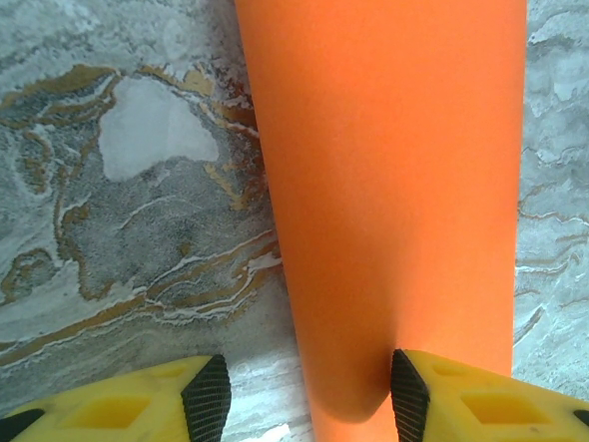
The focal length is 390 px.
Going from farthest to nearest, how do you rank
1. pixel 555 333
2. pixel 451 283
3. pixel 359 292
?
1. pixel 555 333
2. pixel 451 283
3. pixel 359 292

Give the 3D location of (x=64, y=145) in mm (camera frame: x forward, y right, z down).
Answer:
(68, -40, -13)

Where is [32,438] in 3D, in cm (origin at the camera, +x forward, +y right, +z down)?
(5.5, -3.7, 3.1)

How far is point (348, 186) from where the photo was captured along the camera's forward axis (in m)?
0.081

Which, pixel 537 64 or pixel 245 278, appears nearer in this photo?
pixel 245 278

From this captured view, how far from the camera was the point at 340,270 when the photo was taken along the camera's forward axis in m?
0.085

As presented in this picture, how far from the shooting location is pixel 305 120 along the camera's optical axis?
7.4cm

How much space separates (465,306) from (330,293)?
5.6cm

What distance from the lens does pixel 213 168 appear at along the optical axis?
0.081 meters

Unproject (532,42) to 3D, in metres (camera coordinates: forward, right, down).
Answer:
(0.114, 0.070, -0.053)

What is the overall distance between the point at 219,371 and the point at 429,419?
1.84 inches

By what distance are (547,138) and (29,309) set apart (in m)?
0.150

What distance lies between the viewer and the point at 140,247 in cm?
7.8

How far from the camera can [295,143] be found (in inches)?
2.95

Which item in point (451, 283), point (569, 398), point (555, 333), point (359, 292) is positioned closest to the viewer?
point (569, 398)

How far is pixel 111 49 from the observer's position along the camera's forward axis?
2.67 inches

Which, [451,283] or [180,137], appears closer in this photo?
[180,137]

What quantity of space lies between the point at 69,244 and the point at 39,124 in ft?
0.071

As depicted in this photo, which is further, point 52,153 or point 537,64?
point 537,64

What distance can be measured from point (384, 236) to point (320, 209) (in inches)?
0.77

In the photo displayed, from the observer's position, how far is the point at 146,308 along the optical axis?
0.081 metres

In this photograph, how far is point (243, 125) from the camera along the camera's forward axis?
0.081m

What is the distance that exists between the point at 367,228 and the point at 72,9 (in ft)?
0.221
